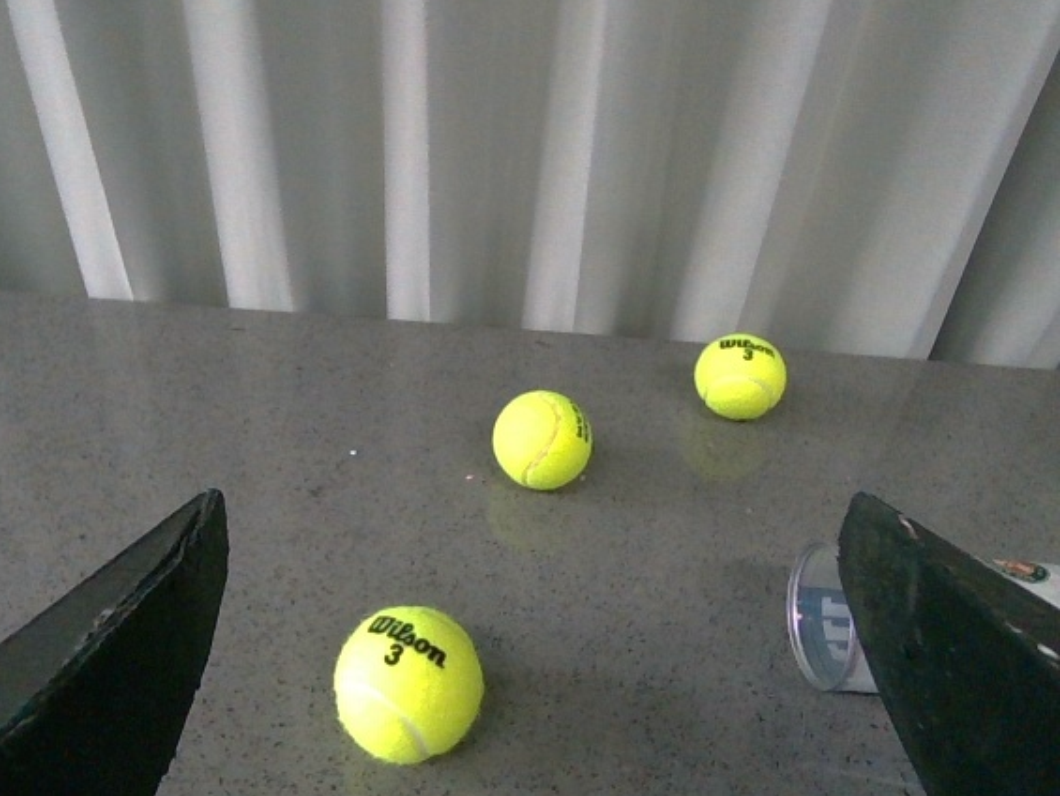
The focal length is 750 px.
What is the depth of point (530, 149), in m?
0.630
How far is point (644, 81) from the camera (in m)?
0.591
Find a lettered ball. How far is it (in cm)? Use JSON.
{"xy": [742, 374], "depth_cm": 57.0}
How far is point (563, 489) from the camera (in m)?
0.518
